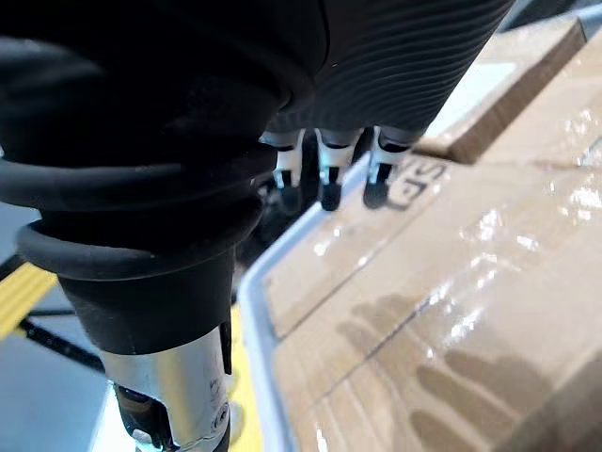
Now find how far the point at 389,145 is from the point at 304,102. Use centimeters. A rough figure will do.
About 7 cm.
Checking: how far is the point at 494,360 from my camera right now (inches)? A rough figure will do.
About 6 in.
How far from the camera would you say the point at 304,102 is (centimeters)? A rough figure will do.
About 7 cm.
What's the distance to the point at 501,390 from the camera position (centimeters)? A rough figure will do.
About 14 cm.
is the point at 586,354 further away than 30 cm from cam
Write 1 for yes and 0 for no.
0
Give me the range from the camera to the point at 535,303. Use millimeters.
About 155 mm.
